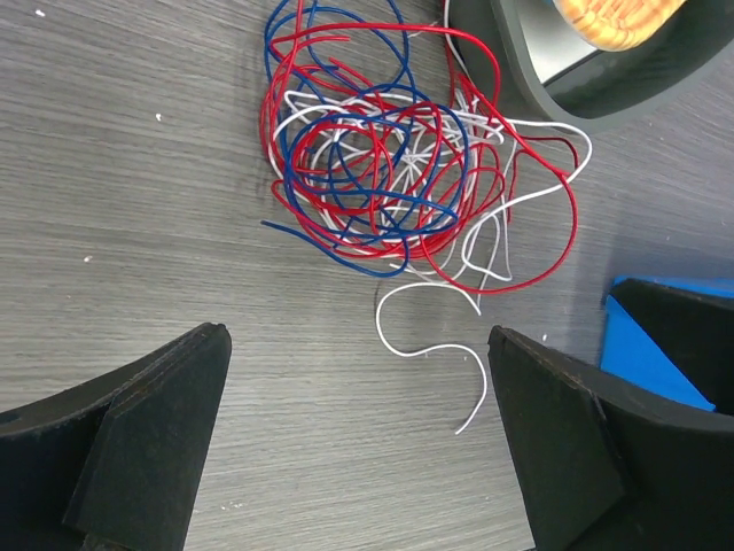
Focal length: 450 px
The depth of the spot at pixel column 158, row 460 is 9.8 centimetres.
The z-distance from the camera to the spot at pixel column 247, row 324 is 24.1 centimetres.
Weighing the spot at pixel column 466, row 334 against the spot at pixel column 584, row 276 for camera distance, the nearer is the spot at pixel column 466, row 334.
The scene depth at the spot at pixel column 327, row 361 is 26.8 centimetres.
As far as I can tell, the spot at pixel column 681, row 392 is 33.0 centimetres from the camera.
The z-distance from the camera to the spot at pixel column 528, row 328 is 34.4 centimetres.
